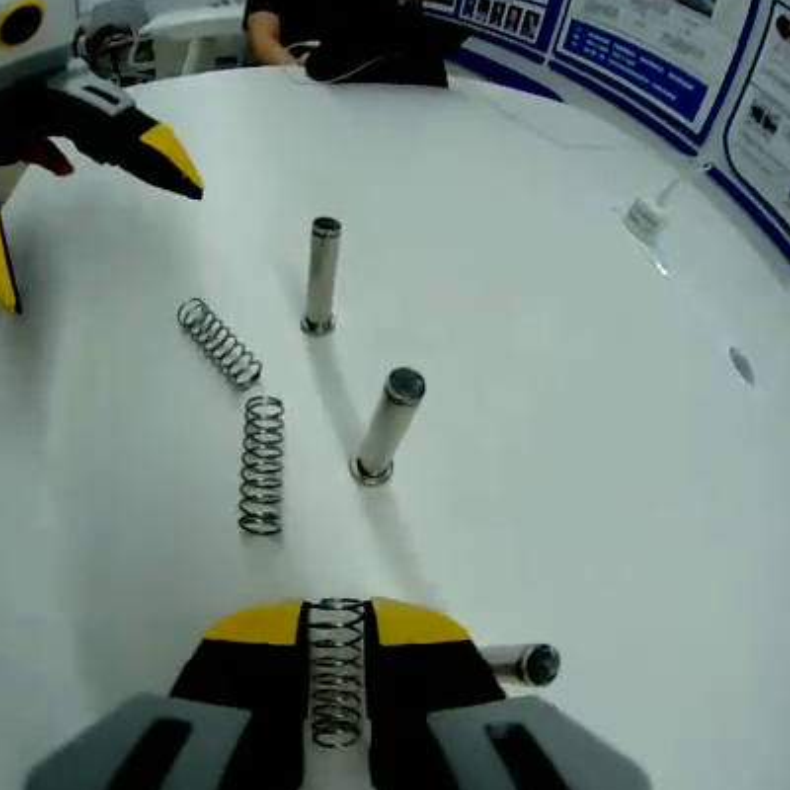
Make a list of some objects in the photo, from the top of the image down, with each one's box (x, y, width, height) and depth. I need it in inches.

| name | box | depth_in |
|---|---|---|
| white plastic device | [622, 162, 91, 83] | 11.5 |
| metal cylindrical pin | [302, 217, 40, 119] | 7.4 |
| metal cylindrical pin | [352, 367, 75, 119] | 4.4 |
| metal cylindrical pin | [480, 644, 81, 43] | 3.0 |

